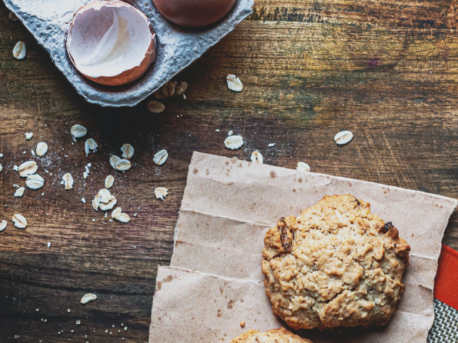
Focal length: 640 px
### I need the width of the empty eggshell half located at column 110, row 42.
0.045 metres.

